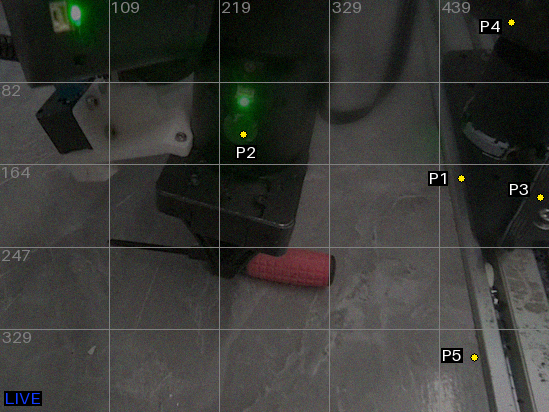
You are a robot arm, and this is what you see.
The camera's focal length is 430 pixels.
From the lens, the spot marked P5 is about twenty-six centimetres away.
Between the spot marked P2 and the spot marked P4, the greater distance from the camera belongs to the spot marked P4.
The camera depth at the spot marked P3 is thirty-two centimetres.
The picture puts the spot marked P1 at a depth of thirty-five centimetres.
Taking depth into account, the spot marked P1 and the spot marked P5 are fourteen centimetres apart.
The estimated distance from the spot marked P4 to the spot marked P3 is eleven centimetres.
